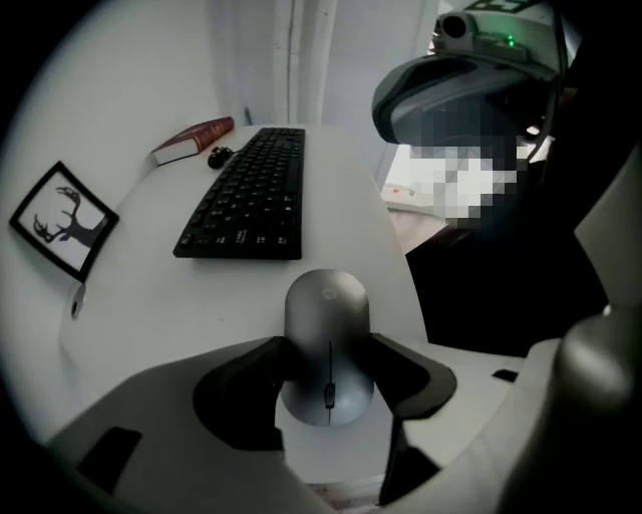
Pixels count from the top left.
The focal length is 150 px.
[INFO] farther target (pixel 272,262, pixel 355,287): pixel 272,262
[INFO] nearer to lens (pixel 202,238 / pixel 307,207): pixel 202,238
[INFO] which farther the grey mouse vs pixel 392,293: pixel 392,293
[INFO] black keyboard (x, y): 246,196
